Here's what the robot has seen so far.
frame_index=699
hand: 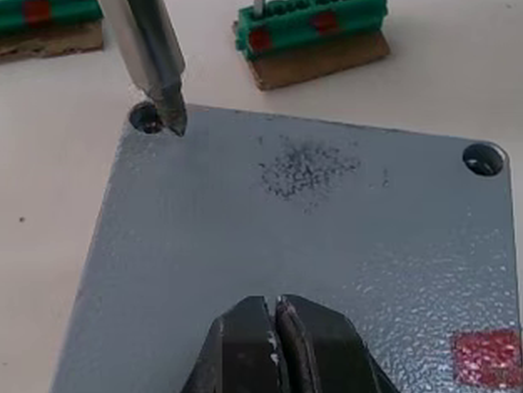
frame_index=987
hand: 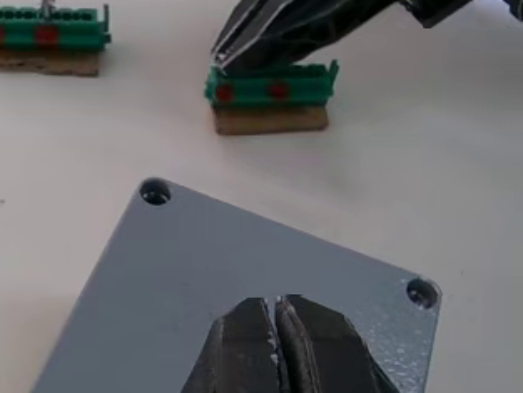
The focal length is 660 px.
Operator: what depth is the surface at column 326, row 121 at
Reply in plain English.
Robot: The surface at column 326, row 121 sits about 255 mm away.
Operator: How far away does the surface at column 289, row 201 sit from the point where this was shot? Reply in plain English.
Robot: The surface at column 289, row 201 sits about 236 mm away.
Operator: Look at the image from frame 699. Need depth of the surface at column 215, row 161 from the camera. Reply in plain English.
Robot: I'd say 119 mm.
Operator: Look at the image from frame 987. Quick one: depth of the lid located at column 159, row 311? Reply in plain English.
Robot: The lid located at column 159, row 311 sits about 136 mm away.
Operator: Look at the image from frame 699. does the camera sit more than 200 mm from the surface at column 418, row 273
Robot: no
